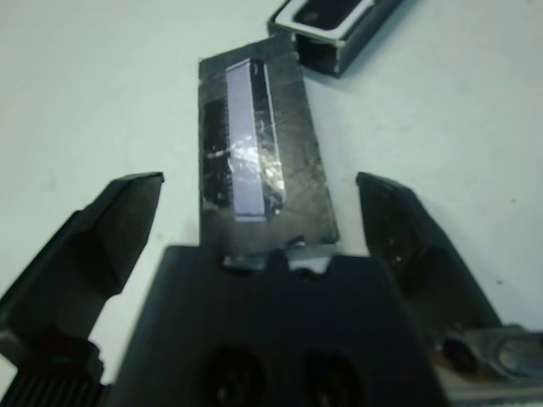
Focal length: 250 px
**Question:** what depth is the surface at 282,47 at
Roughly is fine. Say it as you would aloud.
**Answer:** five inches

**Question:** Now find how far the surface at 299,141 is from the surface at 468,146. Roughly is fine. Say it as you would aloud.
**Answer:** three inches

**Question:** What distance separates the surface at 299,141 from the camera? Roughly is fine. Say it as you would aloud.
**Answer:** four inches

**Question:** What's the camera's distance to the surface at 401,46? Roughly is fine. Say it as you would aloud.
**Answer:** six inches

